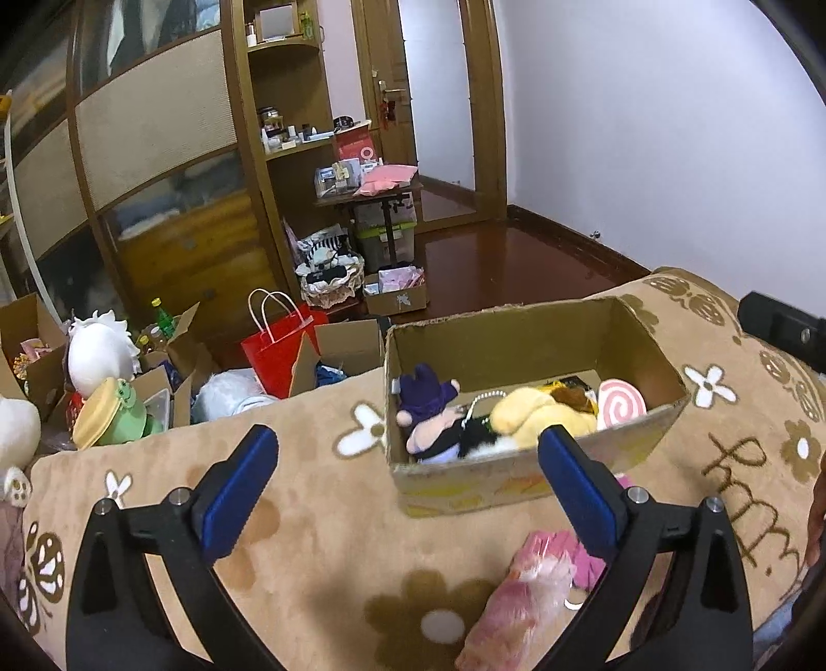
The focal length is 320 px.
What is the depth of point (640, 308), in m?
0.410
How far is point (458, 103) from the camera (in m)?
1.515
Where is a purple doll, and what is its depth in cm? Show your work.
Position in the image: (423, 397)
Opposite edges: (408, 375), (436, 414)
Apparent span = √((436 − 408)² + (414 − 375)²) = 48 px
Real span ≈ 4.0 cm
Depth = focal length × real span ÷ apparent span = 320 × 4.0 ÷ 48 = 26.7 cm
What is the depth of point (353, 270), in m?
1.157
